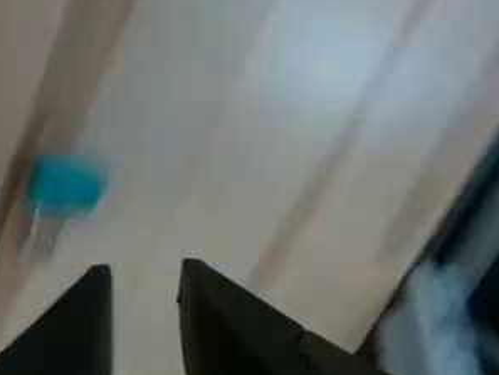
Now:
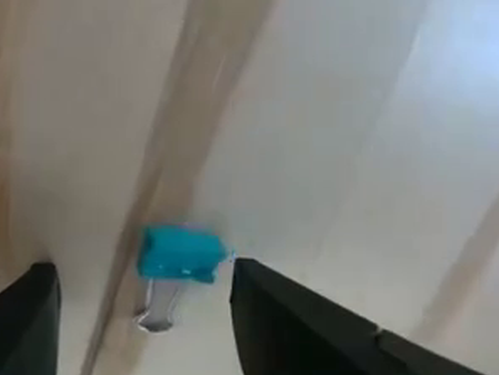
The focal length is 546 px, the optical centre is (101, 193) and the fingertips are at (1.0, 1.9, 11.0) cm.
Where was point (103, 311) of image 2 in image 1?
out of view
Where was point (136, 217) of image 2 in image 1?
[27, 149]
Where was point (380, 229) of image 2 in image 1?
[229, 183]
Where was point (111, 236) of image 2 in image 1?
[4, 165]
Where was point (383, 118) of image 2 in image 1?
[233, 97]
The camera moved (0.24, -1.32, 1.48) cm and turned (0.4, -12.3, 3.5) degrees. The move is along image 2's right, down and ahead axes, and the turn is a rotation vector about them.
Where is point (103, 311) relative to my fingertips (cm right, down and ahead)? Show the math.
Same point in image 1: out of view, so can't triangulate
Depth: about 11.3 cm
Right of the camera = (x - centre x) * depth / focal length = (103 - 101) * 11.3 / 546 = 0.0 cm
Down from the camera = (y - centre y) * depth / focal length = (311 - 193) * 11.3 / 546 = 2.4 cm
Offset = (right, down, depth) - fingertips = (0.0, 2.4, 11.3) - (1.0, 1.9, 11.0) = (-1.0, 0.5, 0.3) cm
Is that point where the fingertips would close? yes
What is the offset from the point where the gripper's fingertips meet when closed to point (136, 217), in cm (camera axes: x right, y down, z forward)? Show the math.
Same point in image 1: (27, 149)
Lens distortion: small
Without the rotation = (27, 149) rotated by (-0.4, 12.3, -3.5) degrees = (142, 154)
Disparity in y = 154 - 217 = -63 px
Pixels from centre = 154 - 193 = -39 px
Depth = (focal length * move down - pixels from centre * move ahead) / disparity = (546 * (-1.32) - (-39) * 1.48) / (-63) = (-720.72 - (-57.72)) / (-63) = -663 / (-63) = 10.5 cm
Right of the camera = (x - centre x) * depth / focal length = (136 - 101) * 10.5 / 546 = 0.7 cm
Down from the camera = (y - centre y) * depth / focal length = (217 - 193) * 10.5 / 546 = 0.5 cm
Offset = (right, down, depth) - fingertips = (0.7, 0.5, 10.5) - (1.0, 1.9, 11.0) = (-0.3, -1.4, -0.5) cm
Is that point where the fingertips would close? maybe
